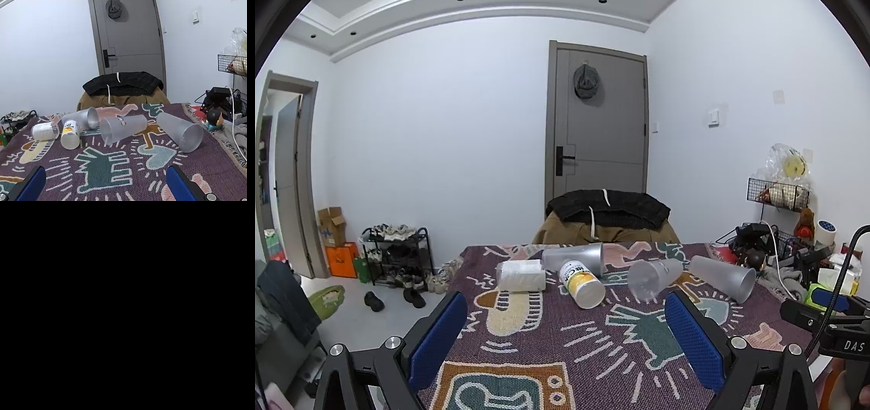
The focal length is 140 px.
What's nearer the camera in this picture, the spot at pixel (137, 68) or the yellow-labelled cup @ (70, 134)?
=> yellow-labelled cup @ (70, 134)
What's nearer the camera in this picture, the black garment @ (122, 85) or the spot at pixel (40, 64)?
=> black garment @ (122, 85)
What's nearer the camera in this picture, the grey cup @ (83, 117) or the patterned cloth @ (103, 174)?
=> patterned cloth
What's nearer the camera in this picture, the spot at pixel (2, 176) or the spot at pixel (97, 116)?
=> spot at pixel (2, 176)
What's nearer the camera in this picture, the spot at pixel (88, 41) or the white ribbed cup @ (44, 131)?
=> white ribbed cup @ (44, 131)
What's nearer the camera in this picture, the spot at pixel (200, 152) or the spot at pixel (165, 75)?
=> spot at pixel (200, 152)
